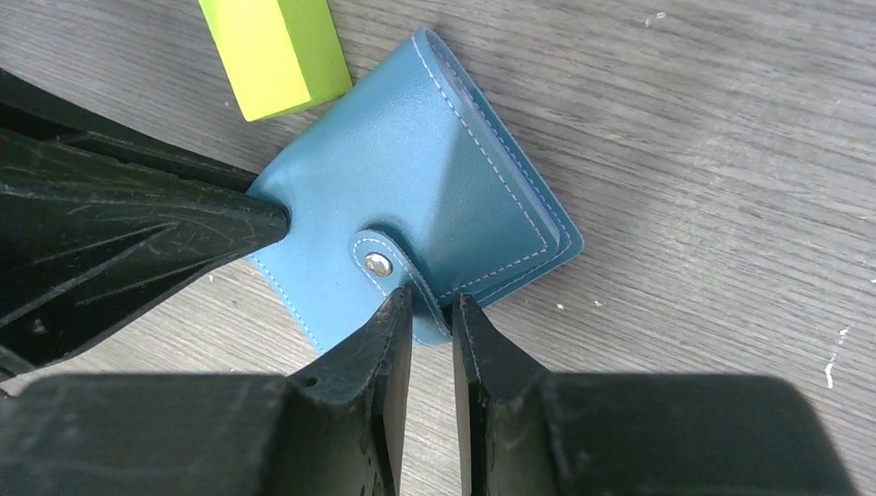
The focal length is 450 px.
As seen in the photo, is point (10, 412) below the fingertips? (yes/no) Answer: yes
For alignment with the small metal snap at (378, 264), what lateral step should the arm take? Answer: left 16 mm
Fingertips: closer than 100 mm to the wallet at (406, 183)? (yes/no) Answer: yes
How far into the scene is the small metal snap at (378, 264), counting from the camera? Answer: 140 mm
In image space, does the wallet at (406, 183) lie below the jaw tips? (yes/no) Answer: no
